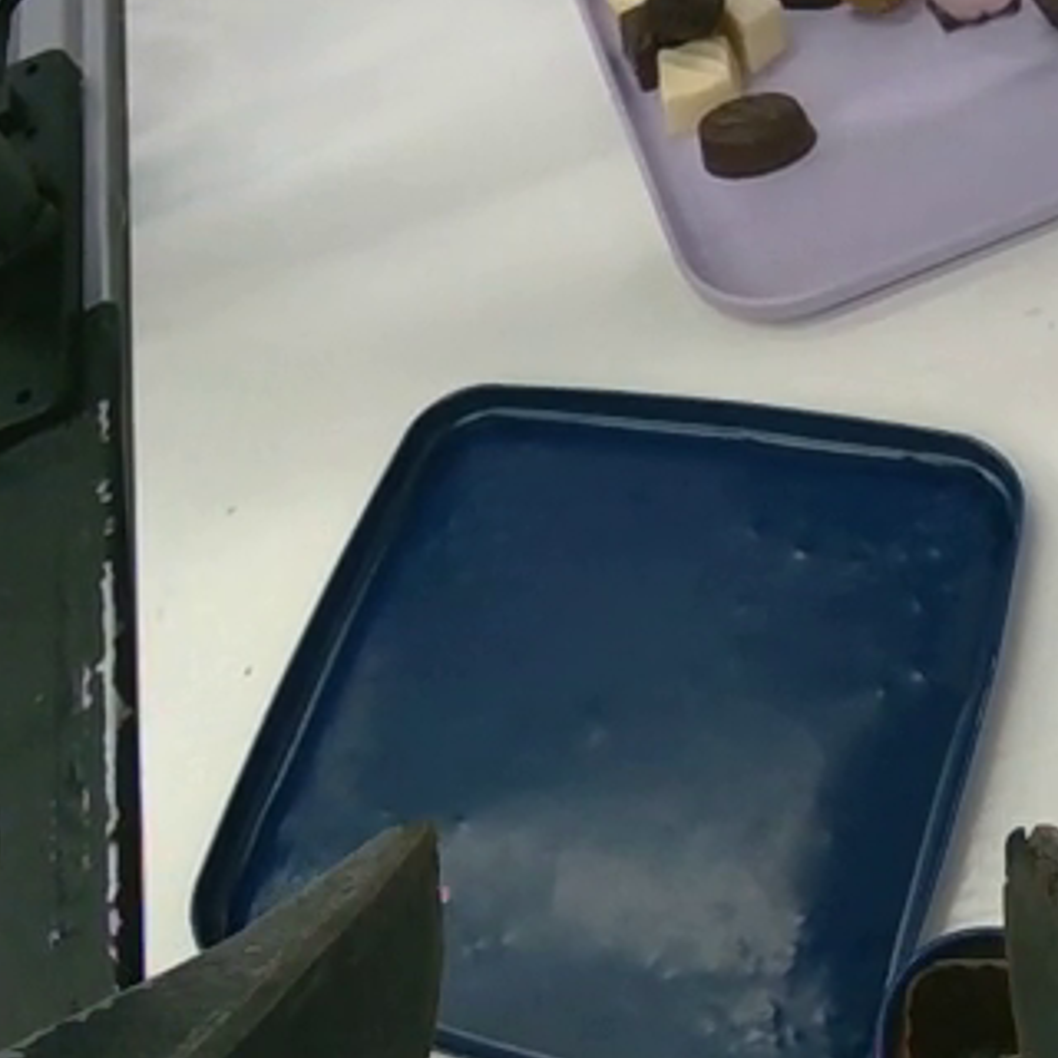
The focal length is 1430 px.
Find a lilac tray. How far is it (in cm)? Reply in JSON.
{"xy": [1000, 123], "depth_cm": 43.2}
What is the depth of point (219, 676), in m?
0.41
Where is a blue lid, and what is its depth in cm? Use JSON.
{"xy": [639, 672], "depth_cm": 37.6}
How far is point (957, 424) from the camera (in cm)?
38.9
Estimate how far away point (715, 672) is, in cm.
37.0
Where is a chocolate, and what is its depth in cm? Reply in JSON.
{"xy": [755, 133], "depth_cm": 43.8}
